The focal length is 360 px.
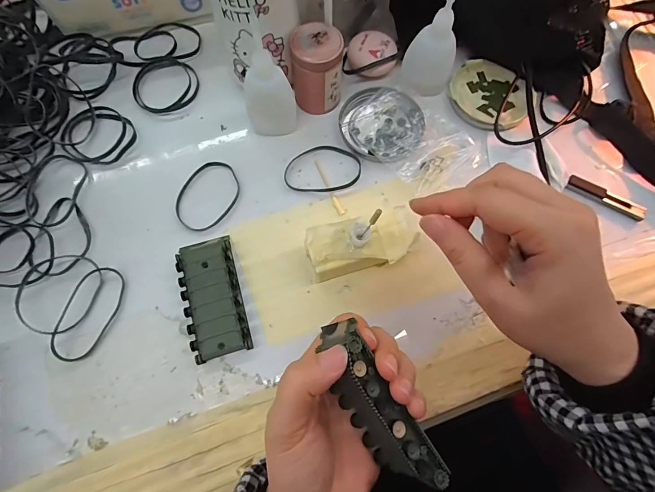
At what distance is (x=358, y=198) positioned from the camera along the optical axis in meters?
0.322

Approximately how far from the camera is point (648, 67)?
14.63 inches

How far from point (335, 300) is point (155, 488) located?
17.9 centimetres

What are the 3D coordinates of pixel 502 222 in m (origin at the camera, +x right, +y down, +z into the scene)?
(0.089, -0.012, 0.184)

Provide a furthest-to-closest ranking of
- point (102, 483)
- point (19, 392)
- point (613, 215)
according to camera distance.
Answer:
point (613, 215) > point (19, 392) > point (102, 483)

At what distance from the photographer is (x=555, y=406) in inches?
8.45

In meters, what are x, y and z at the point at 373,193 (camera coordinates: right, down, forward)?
(0.041, -0.047, 0.324)

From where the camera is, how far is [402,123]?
1.140ft

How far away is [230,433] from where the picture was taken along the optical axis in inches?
10.34

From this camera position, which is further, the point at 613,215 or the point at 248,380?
the point at 613,215

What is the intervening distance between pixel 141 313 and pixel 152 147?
15.7 centimetres

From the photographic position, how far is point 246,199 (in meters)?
0.324

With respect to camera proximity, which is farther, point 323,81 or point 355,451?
point 323,81

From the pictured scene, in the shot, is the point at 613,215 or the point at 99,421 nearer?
the point at 99,421

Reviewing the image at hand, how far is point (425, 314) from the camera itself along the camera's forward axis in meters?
0.293

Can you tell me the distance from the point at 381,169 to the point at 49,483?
1.127ft

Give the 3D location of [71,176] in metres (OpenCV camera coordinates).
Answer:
(-0.233, -0.063, 0.328)

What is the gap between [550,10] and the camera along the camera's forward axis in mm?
325

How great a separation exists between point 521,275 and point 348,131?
21.9 cm

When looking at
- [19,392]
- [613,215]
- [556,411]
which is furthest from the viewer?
[613,215]

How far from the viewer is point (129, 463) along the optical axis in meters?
0.253

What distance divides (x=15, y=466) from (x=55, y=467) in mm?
30

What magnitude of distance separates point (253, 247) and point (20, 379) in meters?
0.202
